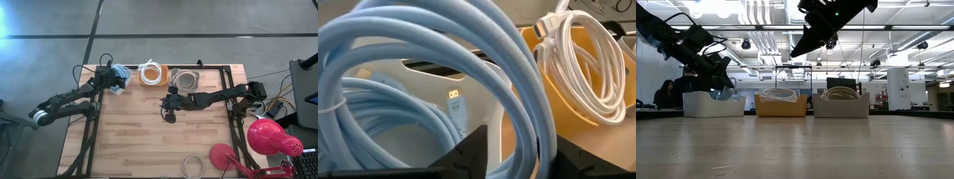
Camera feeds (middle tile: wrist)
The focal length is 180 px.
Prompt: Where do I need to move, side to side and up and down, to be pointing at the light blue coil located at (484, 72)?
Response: Jog 1.5 centimeters left and 4.2 centimeters up.

